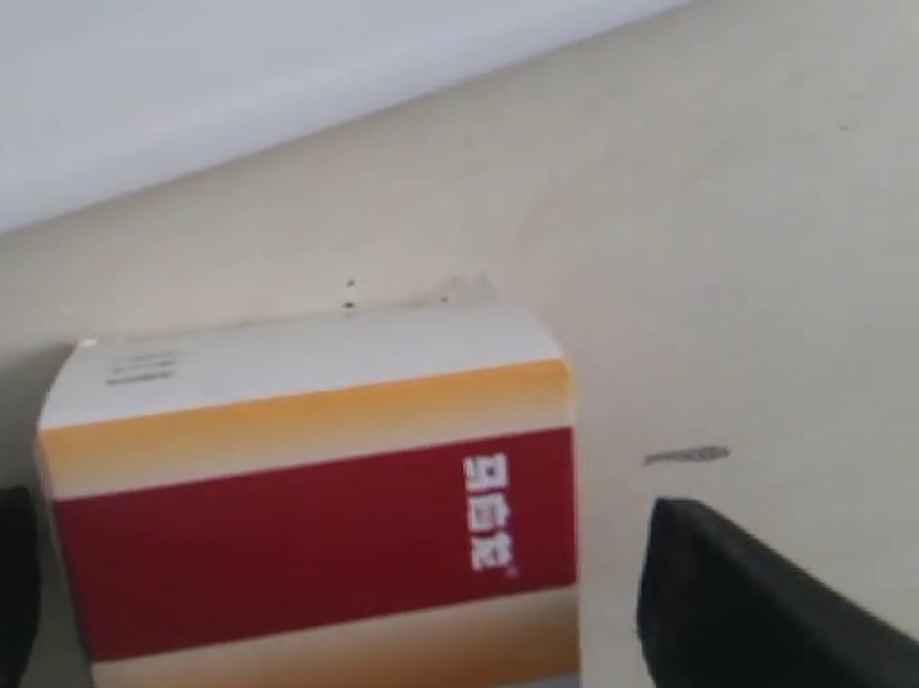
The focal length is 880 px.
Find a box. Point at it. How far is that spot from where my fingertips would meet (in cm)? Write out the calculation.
Where the fingertips would meet: at (355, 557), depth ≈ 12.0 cm
Box: at (313, 515), depth ≈ 9.8 cm
Forward = object depth − fingertip depth = 9.8 − 12.0 = -2.2 cm
Right of the fingertips ≈ -0.5 cm
Down from the fingertips ≈ -1.1 cm
Total distance = √(forward² + right² + down²) = √((-2.2)² + (-0.5)² + (-1.1)²) = 2.5 cm
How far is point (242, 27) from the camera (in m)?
0.111
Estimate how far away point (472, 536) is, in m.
0.101
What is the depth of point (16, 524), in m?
0.105
